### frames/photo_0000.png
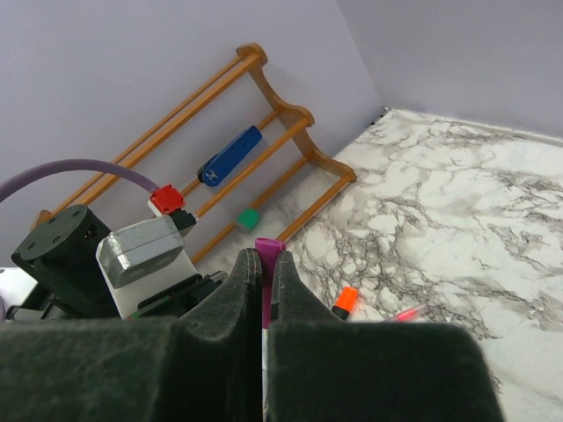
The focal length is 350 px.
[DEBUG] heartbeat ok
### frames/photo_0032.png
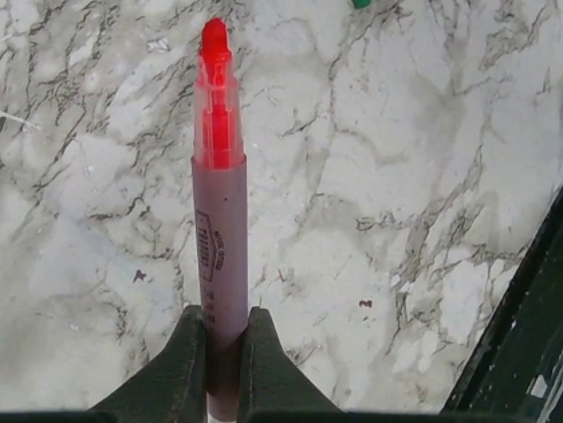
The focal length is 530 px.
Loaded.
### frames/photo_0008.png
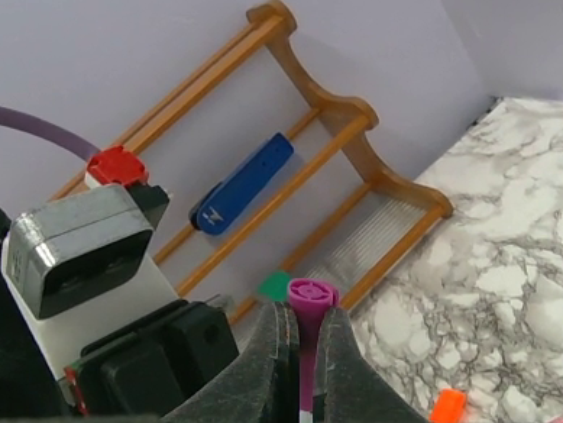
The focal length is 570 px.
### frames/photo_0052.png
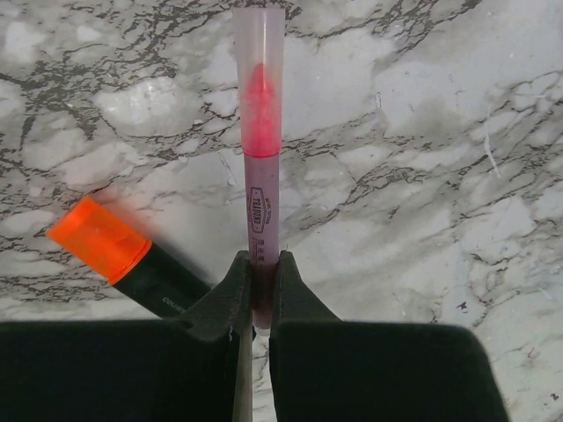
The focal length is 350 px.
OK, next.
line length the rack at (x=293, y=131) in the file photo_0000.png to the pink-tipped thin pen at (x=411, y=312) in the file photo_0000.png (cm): 37.6
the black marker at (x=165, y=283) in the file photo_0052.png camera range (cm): 15.5
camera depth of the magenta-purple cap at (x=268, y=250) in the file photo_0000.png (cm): 13.5
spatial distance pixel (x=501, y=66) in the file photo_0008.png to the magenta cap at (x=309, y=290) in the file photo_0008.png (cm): 74.7
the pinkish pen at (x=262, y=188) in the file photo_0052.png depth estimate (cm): 10.7
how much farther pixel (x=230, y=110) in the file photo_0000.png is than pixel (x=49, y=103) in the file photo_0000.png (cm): 11.9
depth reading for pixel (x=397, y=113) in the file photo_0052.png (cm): 15.8
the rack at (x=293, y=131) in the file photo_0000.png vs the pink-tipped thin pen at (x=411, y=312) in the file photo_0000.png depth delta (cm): 20.2
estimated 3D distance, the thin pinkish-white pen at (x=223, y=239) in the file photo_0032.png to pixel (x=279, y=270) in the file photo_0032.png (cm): 18.3
